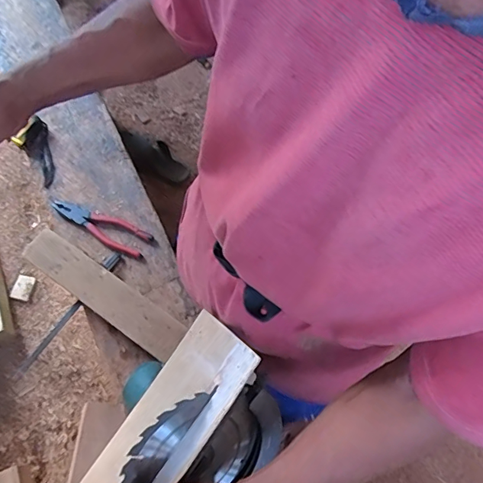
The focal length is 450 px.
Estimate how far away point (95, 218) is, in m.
0.80
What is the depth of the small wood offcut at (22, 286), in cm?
91.9
